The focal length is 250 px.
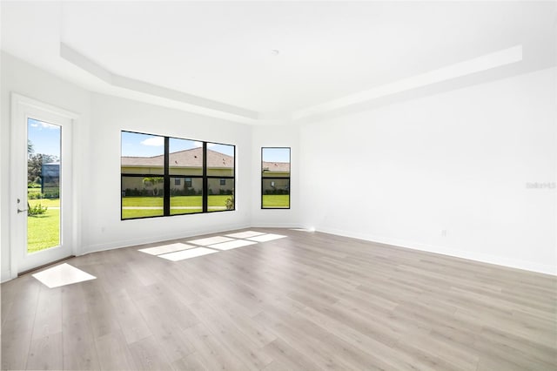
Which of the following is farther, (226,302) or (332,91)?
(332,91)

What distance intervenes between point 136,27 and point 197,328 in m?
3.39

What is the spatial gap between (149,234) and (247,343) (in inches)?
163

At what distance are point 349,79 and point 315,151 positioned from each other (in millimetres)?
2496

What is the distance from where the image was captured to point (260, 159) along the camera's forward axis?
7.13 m

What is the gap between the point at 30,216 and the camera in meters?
3.61

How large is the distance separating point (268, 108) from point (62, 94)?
394cm

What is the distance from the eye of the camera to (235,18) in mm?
2809

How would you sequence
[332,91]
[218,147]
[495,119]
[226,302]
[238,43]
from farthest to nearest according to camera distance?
[218,147]
[332,91]
[495,119]
[238,43]
[226,302]

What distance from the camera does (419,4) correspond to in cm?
259

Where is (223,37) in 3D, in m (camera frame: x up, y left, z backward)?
(1.89, 0.70, -3.15)

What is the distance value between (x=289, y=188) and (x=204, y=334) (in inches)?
210

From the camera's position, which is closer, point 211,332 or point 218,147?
point 211,332

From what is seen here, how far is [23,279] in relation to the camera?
323 centimetres

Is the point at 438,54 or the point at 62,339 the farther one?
the point at 438,54

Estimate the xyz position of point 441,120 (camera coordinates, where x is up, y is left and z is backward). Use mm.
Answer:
(1183, -2978, -4527)

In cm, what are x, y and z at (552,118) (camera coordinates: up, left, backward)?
(97, -394, -357)

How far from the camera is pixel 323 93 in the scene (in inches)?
202

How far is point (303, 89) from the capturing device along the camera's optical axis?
4.91 m

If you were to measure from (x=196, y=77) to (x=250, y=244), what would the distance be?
3.35m

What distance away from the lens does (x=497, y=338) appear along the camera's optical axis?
2.07 meters

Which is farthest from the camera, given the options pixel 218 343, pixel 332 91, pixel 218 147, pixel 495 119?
pixel 218 147

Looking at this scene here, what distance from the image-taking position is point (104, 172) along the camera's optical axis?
4.68 meters
